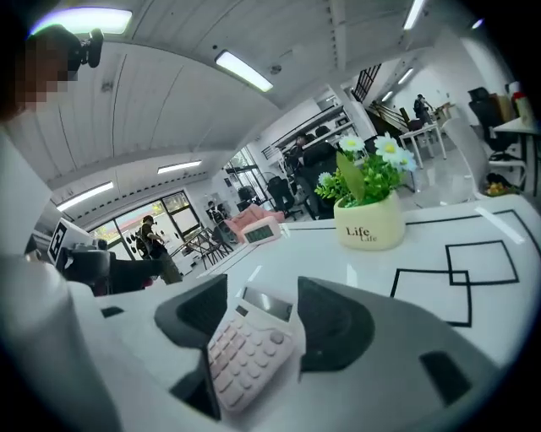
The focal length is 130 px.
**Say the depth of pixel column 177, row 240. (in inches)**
147.4 in from the camera.

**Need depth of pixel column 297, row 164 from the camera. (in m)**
2.129 m from the camera.

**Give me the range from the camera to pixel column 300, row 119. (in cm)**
I'd estimate 348.7 cm.

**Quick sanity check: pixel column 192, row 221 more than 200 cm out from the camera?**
yes

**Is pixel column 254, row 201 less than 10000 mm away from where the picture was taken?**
yes

